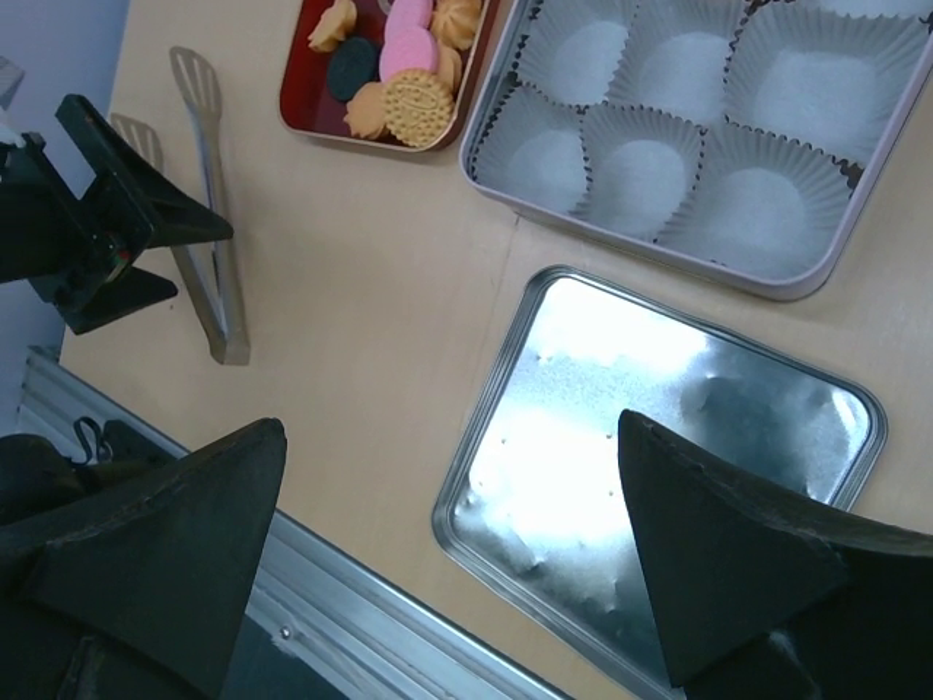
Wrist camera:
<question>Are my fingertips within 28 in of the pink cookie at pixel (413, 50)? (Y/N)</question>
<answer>Y</answer>
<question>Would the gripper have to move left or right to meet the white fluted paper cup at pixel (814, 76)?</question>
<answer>right</answer>
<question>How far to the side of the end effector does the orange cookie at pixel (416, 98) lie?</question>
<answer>1.0 in to the left</answer>
